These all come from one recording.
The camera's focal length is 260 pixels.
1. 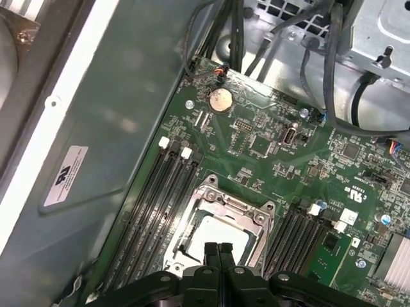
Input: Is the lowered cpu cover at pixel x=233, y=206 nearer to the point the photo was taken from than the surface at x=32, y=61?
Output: no
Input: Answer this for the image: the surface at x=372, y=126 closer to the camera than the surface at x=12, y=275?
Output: no
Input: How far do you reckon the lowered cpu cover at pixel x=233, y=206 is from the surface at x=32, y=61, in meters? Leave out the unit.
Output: 0.176
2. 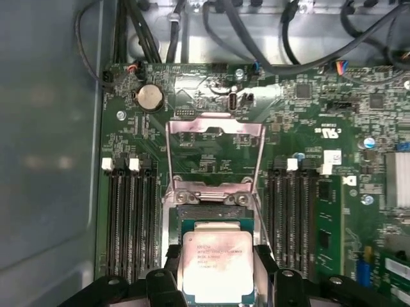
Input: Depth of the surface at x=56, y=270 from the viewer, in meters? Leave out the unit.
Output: 0.152
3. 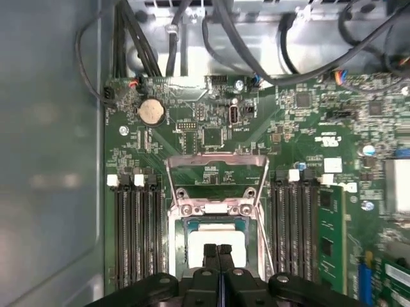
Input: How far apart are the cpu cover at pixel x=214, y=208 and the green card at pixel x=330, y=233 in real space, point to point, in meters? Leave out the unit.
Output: 0.085
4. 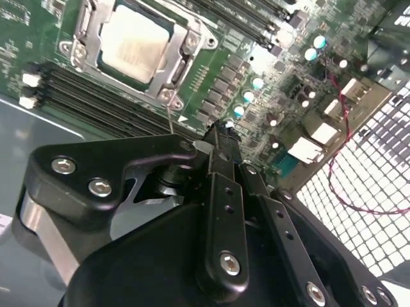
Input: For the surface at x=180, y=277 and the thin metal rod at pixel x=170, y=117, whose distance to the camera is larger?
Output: thin metal rod at pixel x=170, y=117
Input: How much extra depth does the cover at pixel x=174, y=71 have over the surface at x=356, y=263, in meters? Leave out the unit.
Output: 0.102
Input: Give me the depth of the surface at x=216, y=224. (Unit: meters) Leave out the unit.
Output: 0.073
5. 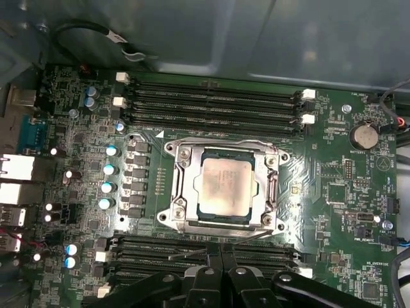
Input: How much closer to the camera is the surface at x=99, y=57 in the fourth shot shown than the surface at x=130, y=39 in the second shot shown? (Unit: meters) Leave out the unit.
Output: 0.040
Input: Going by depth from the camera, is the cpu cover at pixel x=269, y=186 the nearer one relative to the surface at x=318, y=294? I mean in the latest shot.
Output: no
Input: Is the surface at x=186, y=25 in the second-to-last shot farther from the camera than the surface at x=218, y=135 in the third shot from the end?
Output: no
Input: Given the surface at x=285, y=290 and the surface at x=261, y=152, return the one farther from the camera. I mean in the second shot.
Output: surface at x=261, y=152
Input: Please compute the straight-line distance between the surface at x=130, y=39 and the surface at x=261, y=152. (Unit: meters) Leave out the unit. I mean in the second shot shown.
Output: 0.152
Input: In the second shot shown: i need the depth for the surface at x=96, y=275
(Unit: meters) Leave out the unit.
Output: 0.196
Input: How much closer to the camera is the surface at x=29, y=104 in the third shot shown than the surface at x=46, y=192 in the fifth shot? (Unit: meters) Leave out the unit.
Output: 0.080
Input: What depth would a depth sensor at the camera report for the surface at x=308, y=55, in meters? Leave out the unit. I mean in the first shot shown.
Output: 0.235
